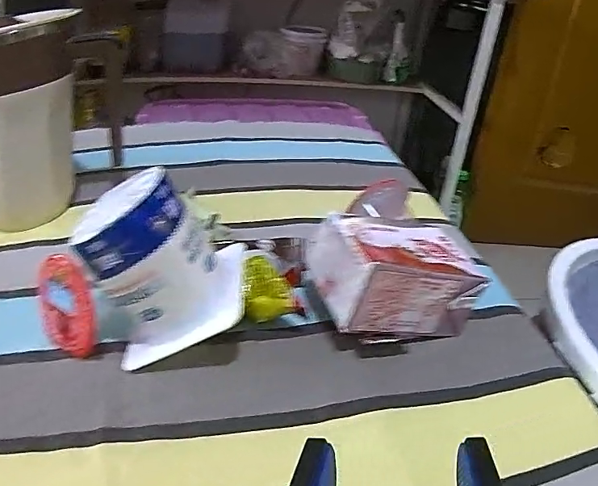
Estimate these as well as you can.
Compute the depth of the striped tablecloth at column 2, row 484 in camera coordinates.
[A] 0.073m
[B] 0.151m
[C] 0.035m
B
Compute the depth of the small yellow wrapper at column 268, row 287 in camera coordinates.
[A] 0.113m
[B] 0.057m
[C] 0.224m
C
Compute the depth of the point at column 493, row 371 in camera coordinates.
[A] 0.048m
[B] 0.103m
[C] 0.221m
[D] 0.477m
C
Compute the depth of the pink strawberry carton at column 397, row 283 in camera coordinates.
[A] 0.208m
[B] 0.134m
A
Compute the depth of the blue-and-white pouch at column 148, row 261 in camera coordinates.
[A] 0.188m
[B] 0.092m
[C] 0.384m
A
